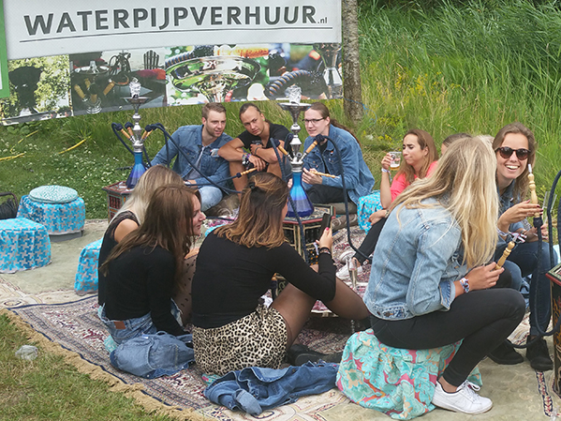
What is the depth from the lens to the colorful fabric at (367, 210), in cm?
585.5
